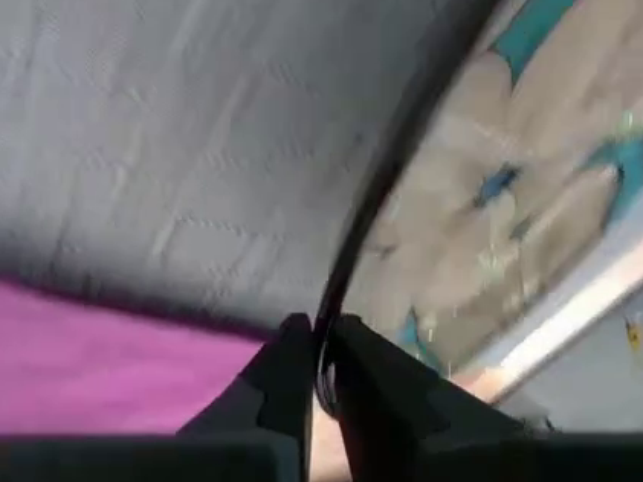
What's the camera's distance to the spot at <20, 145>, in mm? Approx. 126mm.
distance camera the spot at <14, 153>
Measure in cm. Approx. 12.7cm.
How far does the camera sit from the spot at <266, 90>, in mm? Approx. 145mm.
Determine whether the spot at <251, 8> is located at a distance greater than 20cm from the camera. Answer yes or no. No.
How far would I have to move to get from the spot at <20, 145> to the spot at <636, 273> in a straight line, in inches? Approx. 13.7in.
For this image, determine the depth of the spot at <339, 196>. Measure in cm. Approx. 18.4cm.
